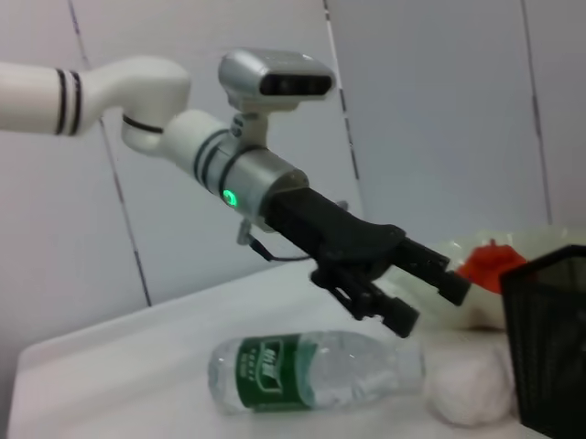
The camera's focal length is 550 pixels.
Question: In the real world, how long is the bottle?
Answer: Approximately 17.5 cm

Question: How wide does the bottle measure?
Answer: Approximately 5.9 cm

